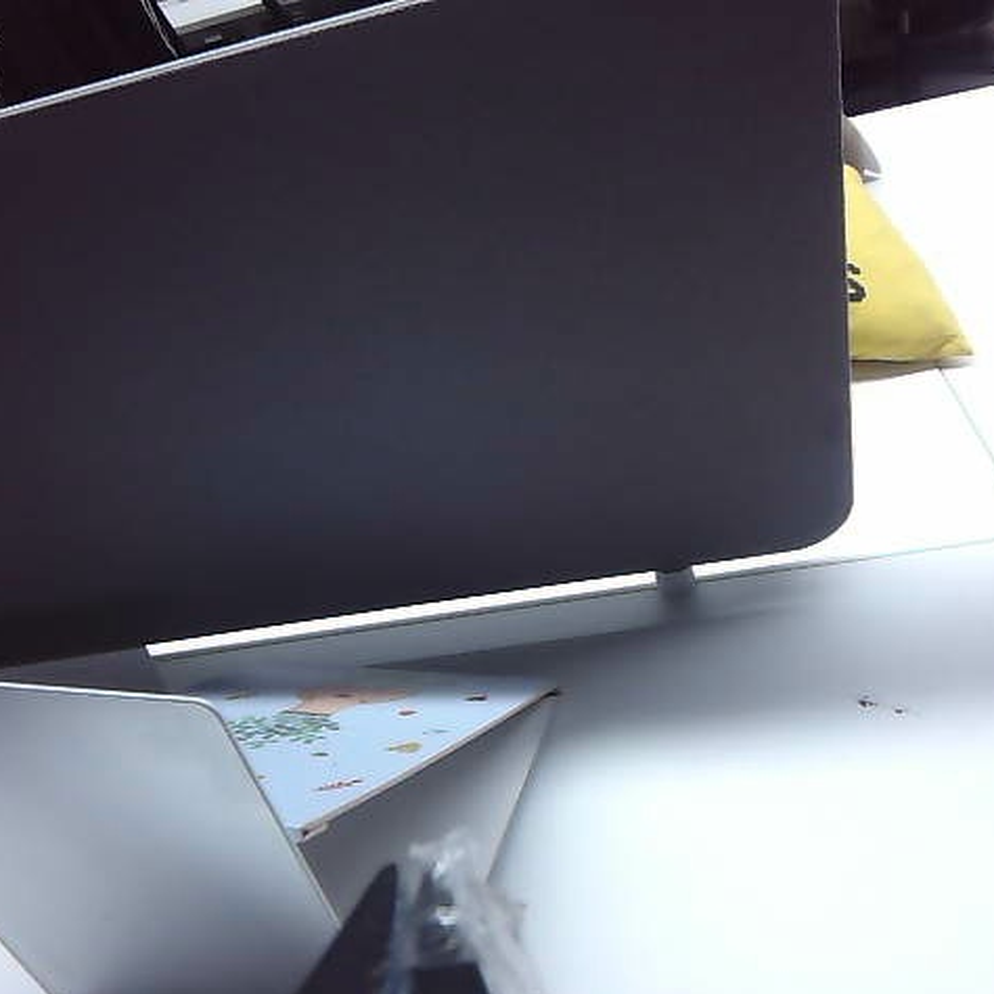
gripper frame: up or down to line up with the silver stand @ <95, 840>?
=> You'd move down.
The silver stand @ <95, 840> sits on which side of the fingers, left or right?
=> It's left for the silver stand @ <95, 840>.
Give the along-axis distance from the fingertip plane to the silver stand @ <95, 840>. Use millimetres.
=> Approx. 162 millimetres.
